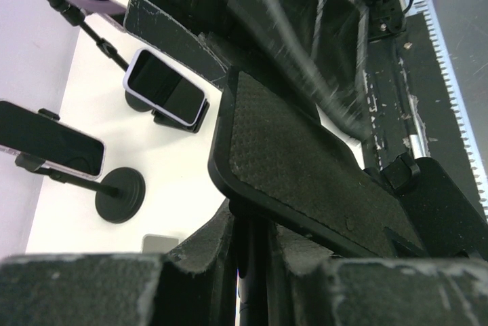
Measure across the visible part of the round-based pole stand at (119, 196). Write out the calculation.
Physical span ≈ 10.9 cm
Endpoints: (110, 222), (130, 168)
Apparent span = sqrt((130 - 110)^2 + (222 - 168)^2) = 58 px
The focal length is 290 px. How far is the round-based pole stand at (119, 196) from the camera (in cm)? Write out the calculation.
Distance from the camera = focal length * physical span / apparent span = 290 * 10.9 / 58 = 54.5 cm
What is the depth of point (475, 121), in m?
0.409
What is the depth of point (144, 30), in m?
0.145
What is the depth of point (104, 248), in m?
0.554
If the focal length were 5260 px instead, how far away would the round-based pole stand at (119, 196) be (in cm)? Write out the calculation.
Distance from the camera = focal length * physical span / apparent span = 5260 * 10.9 / 58 = 988.5 cm
